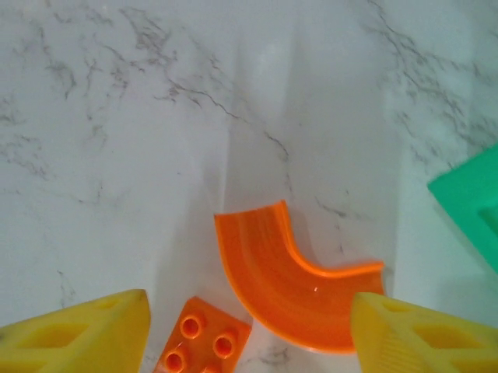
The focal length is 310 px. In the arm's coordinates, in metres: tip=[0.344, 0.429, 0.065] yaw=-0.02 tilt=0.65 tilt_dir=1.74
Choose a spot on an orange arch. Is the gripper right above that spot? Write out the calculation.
Orange arch: at (285, 283)
Spot straight below the gripper: (262, 292)
Offset right in the image ≈ 0.009 m
Offset up in the image ≈ 0.004 m
Image right, in the arm's axes = (cos(yaw), sin(yaw)) = (cos(-0.02), sin(-0.02)) = (1.000, -0.020)
Image up, in the arm's axes = (-sin(yaw), cos(yaw)) = (0.020, 1.000)
Move = offset right × image right + offset up × image up = 0.009 × (1.000, -0.020) + 0.004 × (0.020, 1.000) = (0.009, 0.004) m
New position = tip + move = (0.344, 0.429) + (0.009, 0.004) = (0.353, 0.433) m
Length of the move = √(0.009² + 0.004²) = 0.010 m
Lined up (within 0.02 m)? 0.010 < 0.02, so yes
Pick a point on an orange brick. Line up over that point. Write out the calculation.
Orange brick: at (204, 342)
Spot straight below the gripper: (262, 292)
Offset right in the image ≈ -0.026 m
Offset up in the image ≈ -0.022 m
Image right, in the arm's axes = (cos(yaw), sin(yaw)) = (cos(-0.02), sin(-0.02)) = (1.000, -0.020)
Image up, in the arm's axes = (-sin(yaw), cos(yaw)) = (0.020, 1.000)
Move = offset right × image right + offset up × image up = -0.026 × (1.000, -0.020) + (-0.022) × (0.020, 1.000) = (-0.026, -0.021) m
New position = tip + move = (0.344, 0.429) + (-0.026, -0.021) = (0.318, 0.408) m
Length of the move = √((-0.026)² + (-0.021)²) = 0.033 m
Lined up before the move (within 0.02 m)? 0.033 ≥ 0.02, so no
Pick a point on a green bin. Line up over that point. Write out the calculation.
Green bin: at (471, 205)
Spot straight below the gripper: (262, 292)
Offset right in the image ≈ 0.073 m
Offset up in the image ≈ 0.032 m
Image right, in the arm's axes = (cos(yaw), sin(yaw)) = (cos(-0.02), sin(-0.02)) = (1.000, -0.020)
Image up, in the arm's axes = (-sin(yaw), cos(yaw)) = (0.020, 1.000)
Move = offset right × image right + offset up × image up = 0.073 × (1.000, -0.020) + 0.032 × (0.020, 1.000) = (0.074, 0.031) m
New position = tip + move = (0.344, 0.429) + (0.074, 0.031) = (0.418, 0.460) m
Length of the move = √(0.074² + 0.031²) = 0.080 m
Lined up before the move (within 0.02 m)? 0.080 ≥ 0.02, so no
